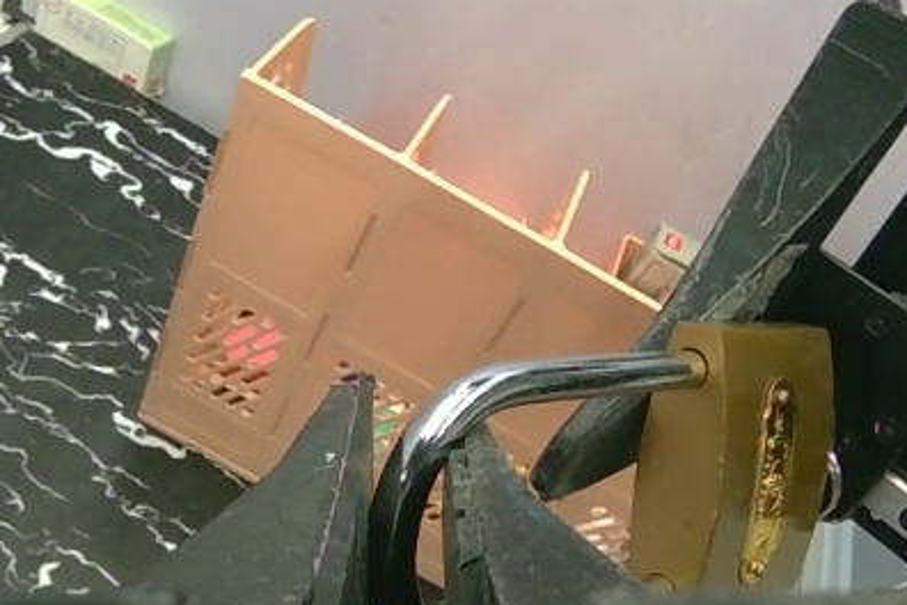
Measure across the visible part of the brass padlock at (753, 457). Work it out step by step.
True size ≈ 3.5 cm
Edges: (642, 447), (825, 465)
Size in the image = √((825 − 642)² + (465 − 447)²) = 184 px
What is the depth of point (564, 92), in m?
0.752
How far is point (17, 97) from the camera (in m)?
0.784
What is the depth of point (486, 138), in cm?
79.7
